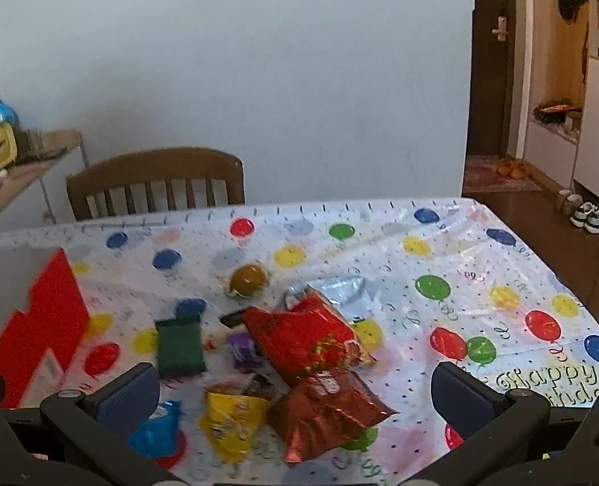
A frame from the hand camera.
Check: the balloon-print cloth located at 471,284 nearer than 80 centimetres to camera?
Yes.
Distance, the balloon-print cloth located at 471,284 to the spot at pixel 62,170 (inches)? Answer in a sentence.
The segment joining the balloon-print cloth located at 471,284 and the spot at pixel 62,170 has a length of 44.3 inches.
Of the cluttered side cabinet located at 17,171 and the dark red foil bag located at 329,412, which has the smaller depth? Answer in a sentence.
Checking the cluttered side cabinet located at 17,171 against the dark red foil bag located at 329,412, the one with less depth is the dark red foil bag.
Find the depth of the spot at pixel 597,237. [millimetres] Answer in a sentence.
The distance from the camera to the spot at pixel 597,237 is 1967 millimetres.
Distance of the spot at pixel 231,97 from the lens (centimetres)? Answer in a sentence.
Seen from the camera, the spot at pixel 231,97 lies at a depth of 123.1 centimetres.
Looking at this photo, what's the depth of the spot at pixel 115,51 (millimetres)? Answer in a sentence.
The camera is separated from the spot at pixel 115,51 by 1127 millimetres.
